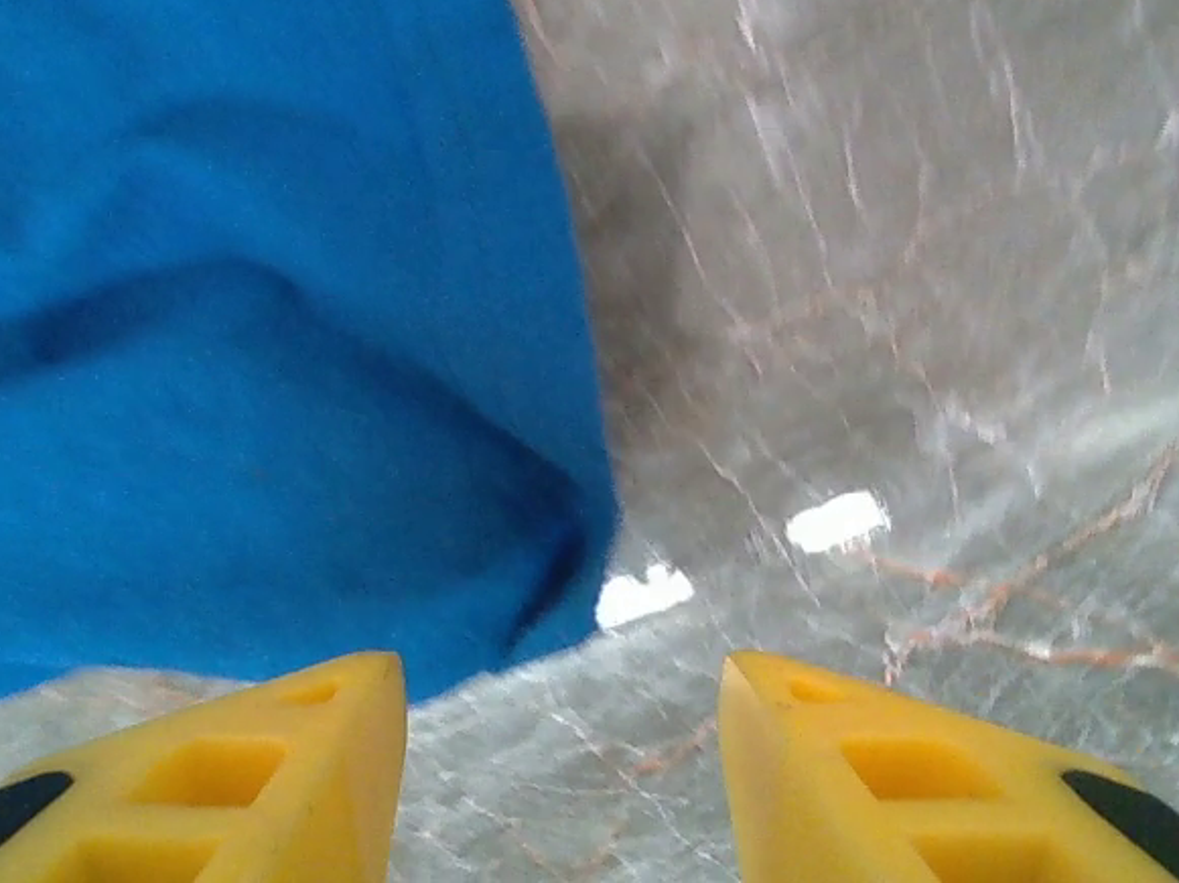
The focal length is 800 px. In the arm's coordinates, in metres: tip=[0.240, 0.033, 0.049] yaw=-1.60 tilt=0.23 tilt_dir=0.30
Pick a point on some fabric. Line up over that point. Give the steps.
Fabric: at (252, 406)
Where the gripper would land: (579, 552)
Offset right in the image: about -0.051 m
Offset up in the image: about 0.025 m
Image right, in the arm's axes = (cos(yaw), sin(yaw)) = (cos(-1.60), sin(-1.60)) = (-0.029, -1.000)
Image up, in the arm's axes = (-sin(yaw), cos(yaw)) = (1.000, -0.029)
Move = offset right * image right + offset up * image up = -0.051 * (-0.029, -1.000) + 0.025 * (1.000, -0.029) = (0.026, 0.050) m
New position = tip + move = (0.240, 0.033) + (0.026, 0.050) = (0.266, 0.083) m
Length of the move = sqrt(0.026^2 + 0.050^2) = 0.056 m
Lined up before moving (within 0.02 m)? 0.056 >= 0.02, so no
